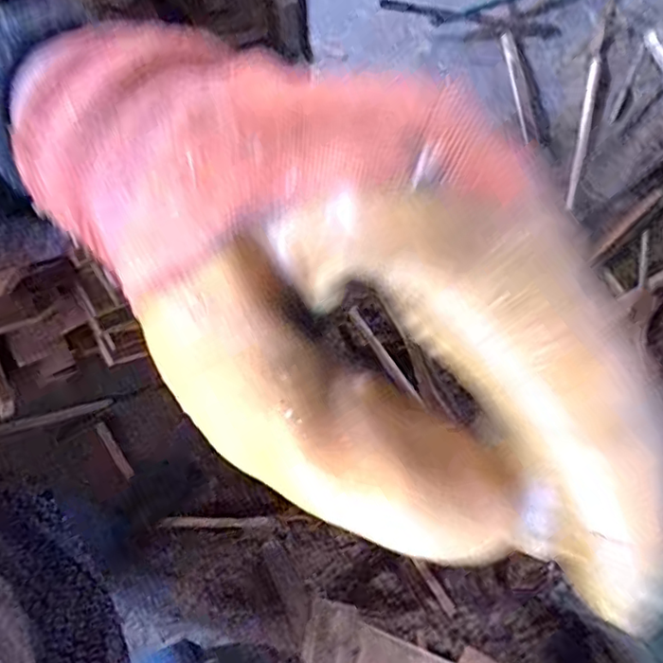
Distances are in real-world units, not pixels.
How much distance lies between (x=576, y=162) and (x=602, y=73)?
340 millimetres

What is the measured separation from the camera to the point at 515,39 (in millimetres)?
1852

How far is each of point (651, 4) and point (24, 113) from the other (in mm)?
2337

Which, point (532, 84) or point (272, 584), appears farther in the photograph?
point (532, 84)

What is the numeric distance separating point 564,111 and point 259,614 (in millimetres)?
1548

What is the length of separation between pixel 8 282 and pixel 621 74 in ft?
5.756

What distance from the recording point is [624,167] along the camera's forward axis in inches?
63.80

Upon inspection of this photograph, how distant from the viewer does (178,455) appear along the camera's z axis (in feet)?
4.203

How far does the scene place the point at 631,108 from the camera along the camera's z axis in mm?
1722

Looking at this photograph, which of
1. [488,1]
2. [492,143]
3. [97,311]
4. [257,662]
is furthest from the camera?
[488,1]

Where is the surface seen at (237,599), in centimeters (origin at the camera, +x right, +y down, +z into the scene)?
(-19.2, 54.6, 120.7)

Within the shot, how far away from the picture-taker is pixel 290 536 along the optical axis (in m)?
1.239

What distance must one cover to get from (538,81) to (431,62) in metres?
0.331

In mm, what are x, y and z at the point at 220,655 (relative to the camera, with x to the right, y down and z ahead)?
(-220, 642, 1170)

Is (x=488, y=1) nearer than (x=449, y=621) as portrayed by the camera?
No

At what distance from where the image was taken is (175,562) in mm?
1217

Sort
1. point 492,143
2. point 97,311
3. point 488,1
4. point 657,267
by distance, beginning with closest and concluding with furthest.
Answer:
point 97,311
point 657,267
point 492,143
point 488,1

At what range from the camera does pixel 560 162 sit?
1.654 m

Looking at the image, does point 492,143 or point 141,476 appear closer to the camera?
point 141,476

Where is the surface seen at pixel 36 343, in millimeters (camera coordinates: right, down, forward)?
(-519, 21, 1040)

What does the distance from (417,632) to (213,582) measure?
0.427 m

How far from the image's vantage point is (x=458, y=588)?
1.214 metres

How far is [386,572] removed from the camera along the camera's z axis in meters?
1.211
